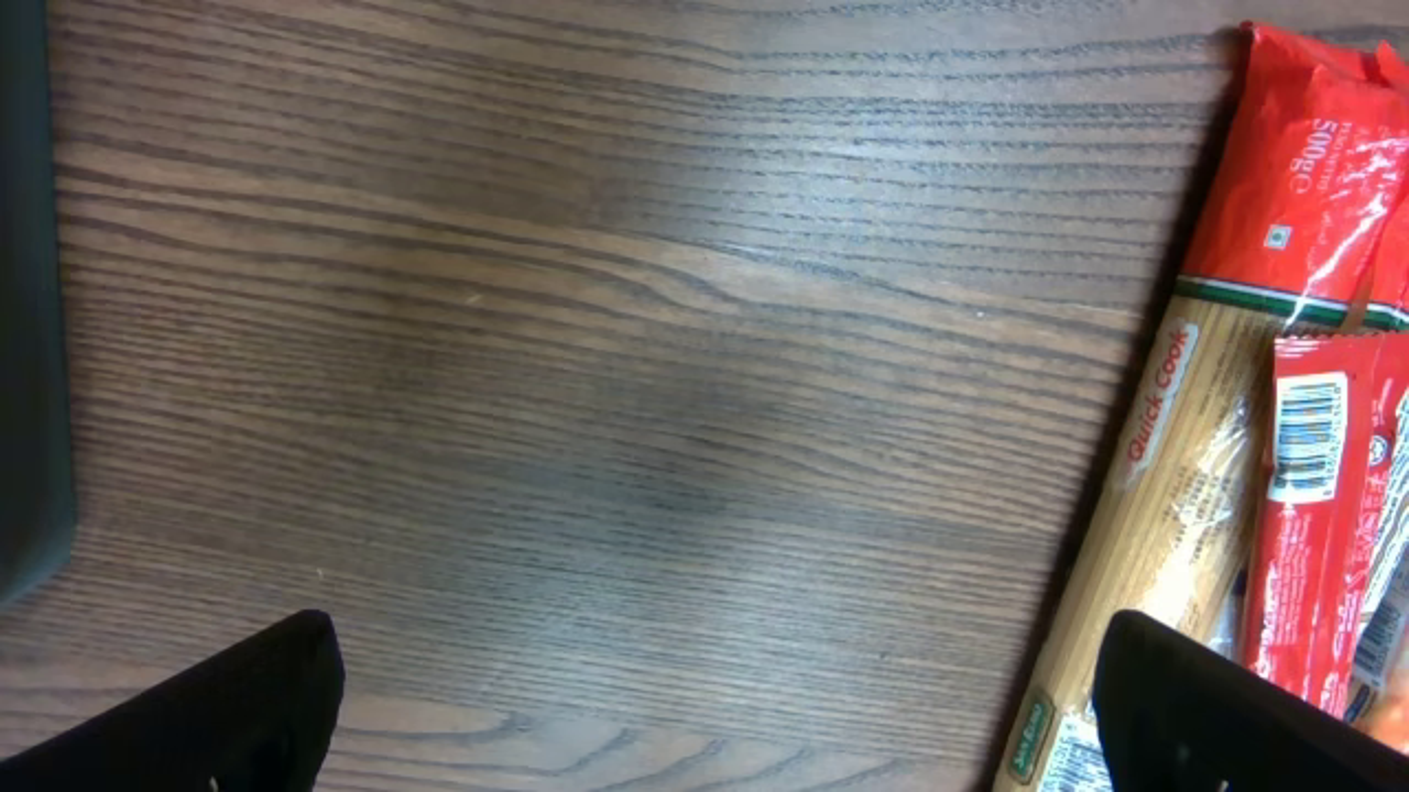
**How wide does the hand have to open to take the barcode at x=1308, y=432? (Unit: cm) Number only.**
1.6

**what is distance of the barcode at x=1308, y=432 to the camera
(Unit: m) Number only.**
0.174

